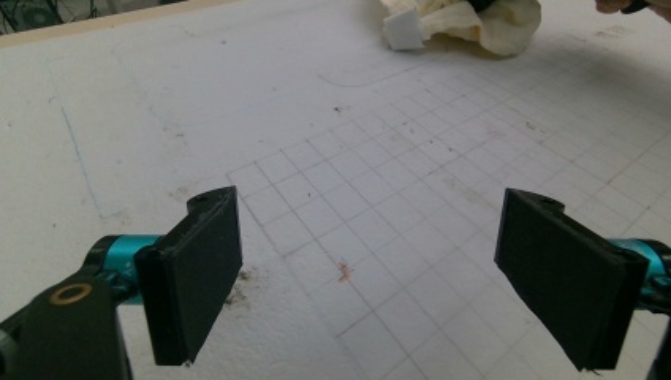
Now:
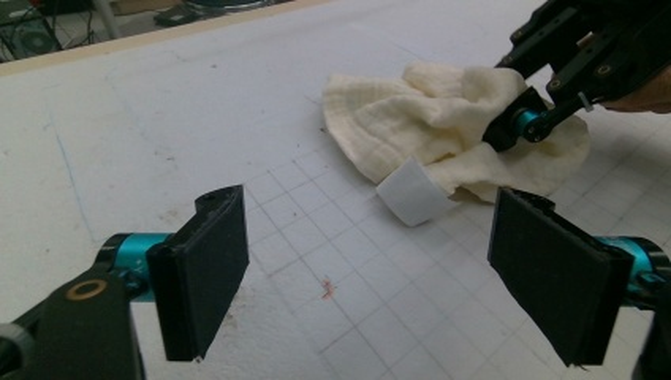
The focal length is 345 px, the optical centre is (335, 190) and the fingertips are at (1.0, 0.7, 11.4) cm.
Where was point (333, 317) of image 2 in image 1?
[350, 301]
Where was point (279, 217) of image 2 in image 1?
[293, 197]
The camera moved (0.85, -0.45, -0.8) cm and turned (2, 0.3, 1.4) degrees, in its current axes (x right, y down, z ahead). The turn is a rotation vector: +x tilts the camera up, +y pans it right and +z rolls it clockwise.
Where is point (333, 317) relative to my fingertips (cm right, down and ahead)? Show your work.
Same point in image 1: (350, 301)
Lens distortion: small
Corrected for the turn = (350, 301) rotated by (-2, -0.3, -1.4) degrees = (351, 314)
Disparity in x = 351 - 333 = 18 px
Pixels from centre = 351 - 335 = 16 px
Depth = (focal length * move right - pixels from centre * move ahead) / disparity = (345 * 0.85 - 16 * (-0.8)) / 18 = (293.25 - (-12.8)) / 18 = 306.05 / 18 = 17.0 cm
Right of the camera = (x - centre x) * depth / focal length = (333 - 335) * 17.0 / 345 = -0.1 cm
Down from the camera = (y - centre y) * depth / focal length = (317 - 190) * 17.0 / 345 = 6.3 cm
From the fingertips = (right, down, depth) - fingertips = (-0.1, 6.3, 17.0) - (1.0, 0.7, 11.4) = (-1.1, 5.6, 5.6) cm
Is that point where the fingertips would close? no
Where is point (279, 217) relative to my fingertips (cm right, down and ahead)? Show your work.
Same point in image 1: (293, 197)
Lens distortion: small, but the point shifts too little to triangulate reliably
Estimated depth ≈ 21.0 cm
Right of the camera = (x - centre x) * depth / focal length = (279 - 335) * 21.0 / 345 = -3.4 cm
Down from the camera = (y - centre y) * depth / focal length = (217 - 190) * 21.0 / 345 = 1.6 cm
From the fingertips = (right, down, depth) - fingertips = (-3.4, 1.6, 21.0) - (1.0, 0.7, 11.4) = (-4.4, 0.9, 9.6) cm
Is that point where the fingertips would close? no
